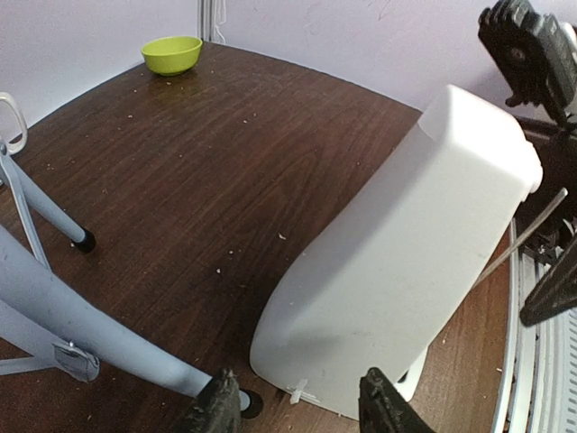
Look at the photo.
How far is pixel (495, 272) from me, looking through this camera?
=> Looks like 28.8 cm.
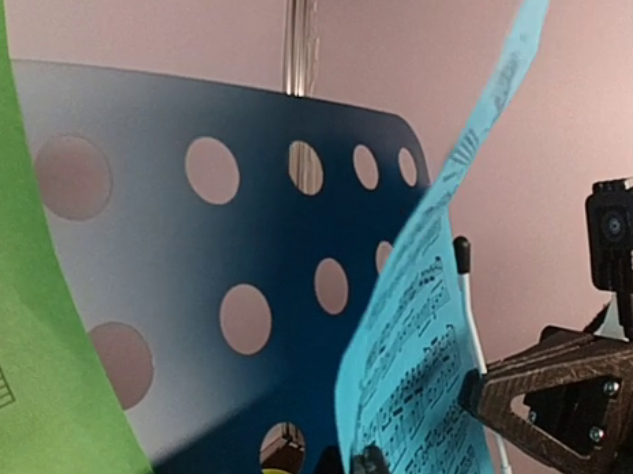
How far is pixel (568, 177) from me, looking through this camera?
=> Looks like 58.7 cm.
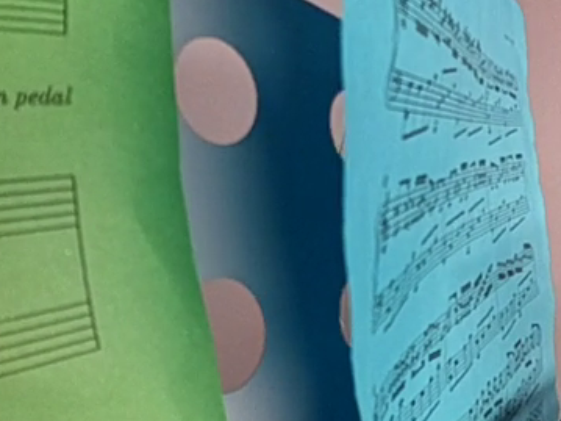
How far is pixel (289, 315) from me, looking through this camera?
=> Looks like 10.0 cm.
